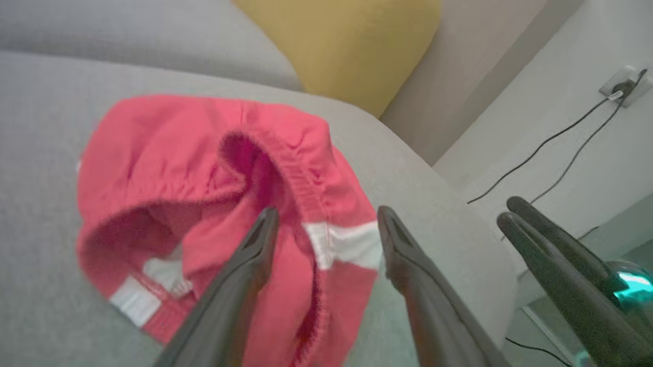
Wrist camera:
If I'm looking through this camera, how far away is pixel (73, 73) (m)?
0.210 meters from the camera.
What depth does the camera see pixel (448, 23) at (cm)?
Somewhere near 69.7 centimeters.
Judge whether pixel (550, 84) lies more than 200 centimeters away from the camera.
No
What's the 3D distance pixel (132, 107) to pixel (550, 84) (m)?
~1.082 meters
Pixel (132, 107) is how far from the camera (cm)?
Close to 12.8 centimeters.
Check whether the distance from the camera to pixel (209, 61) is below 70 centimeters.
Yes
